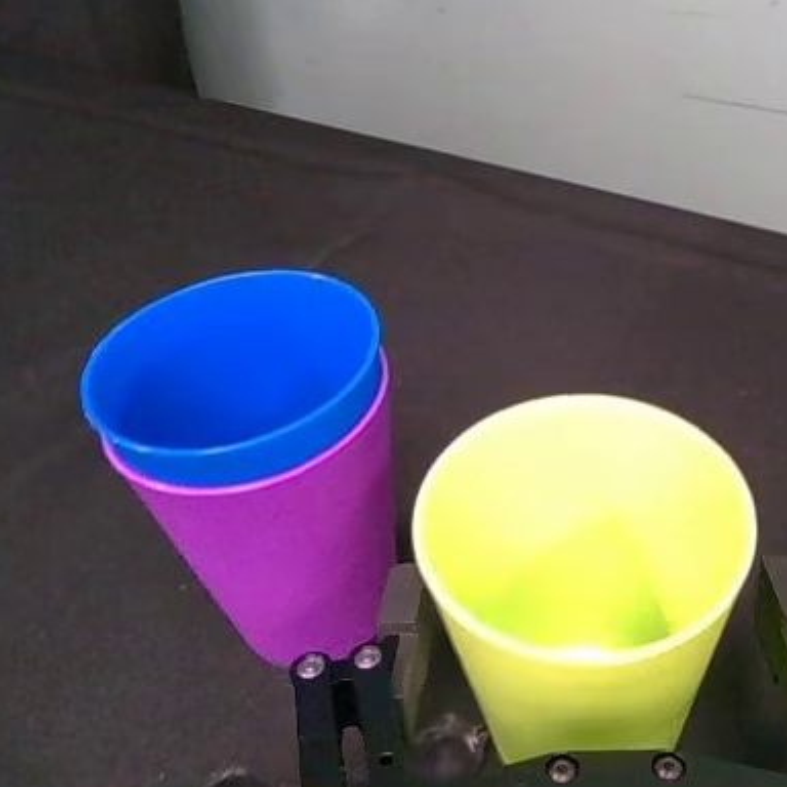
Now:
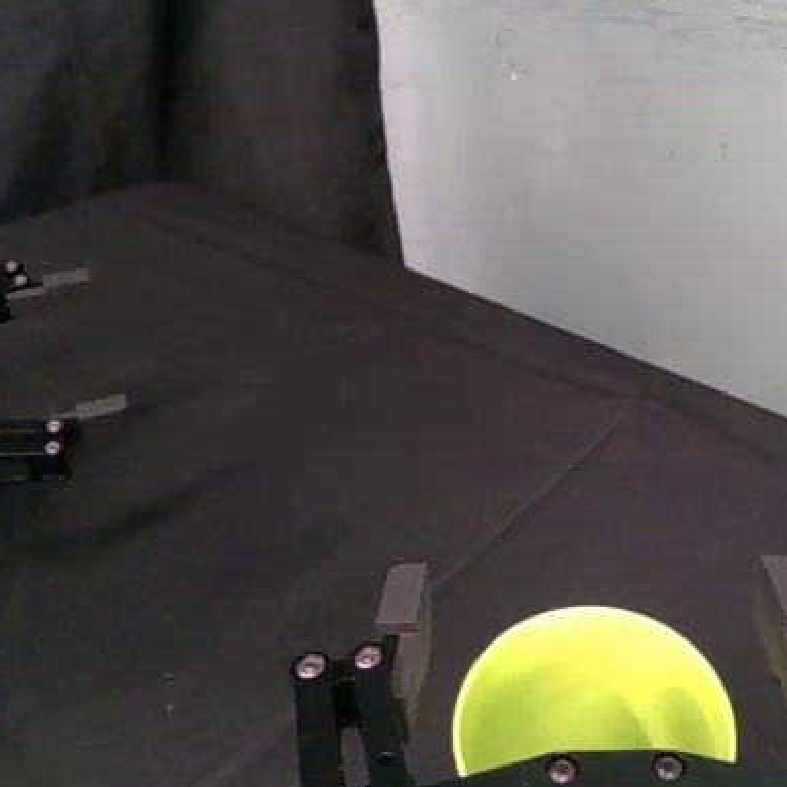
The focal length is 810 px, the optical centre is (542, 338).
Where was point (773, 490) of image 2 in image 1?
[553, 241]
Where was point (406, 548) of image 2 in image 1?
hidden
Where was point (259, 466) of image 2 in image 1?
[7, 270]
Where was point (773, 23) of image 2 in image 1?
out of view
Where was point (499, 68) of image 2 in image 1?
out of view
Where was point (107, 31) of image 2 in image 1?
out of view
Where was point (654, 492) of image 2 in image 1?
[432, 253]
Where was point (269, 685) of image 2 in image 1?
out of view
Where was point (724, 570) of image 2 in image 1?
[495, 308]
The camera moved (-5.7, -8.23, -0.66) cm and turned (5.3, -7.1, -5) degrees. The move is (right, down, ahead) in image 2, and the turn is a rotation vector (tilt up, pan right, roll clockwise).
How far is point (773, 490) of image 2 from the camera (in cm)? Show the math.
In image 1: (553, 241)
Lens distortion: small
Corrected for the turn = (553, 241) rotated by (-5.3, 7.1, 5) degrees = (659, 322)
Parallax in y = 322 - 490 = -168 px
Pixels from centre = 322 - 338 = -16 px
Depth = (focal length · move down - pixels from centre · move ahead) / parallax = (810 · (-8.23) - (-16) · (-0.66)) / (-168) = (-6666.3 - 10.56) / (-168) = -6676.86 / (-168) = 39.7 cm
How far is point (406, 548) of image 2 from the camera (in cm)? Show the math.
In image 1: hidden, so can't triangulate
Depth by eye ≈ 36.9 cm
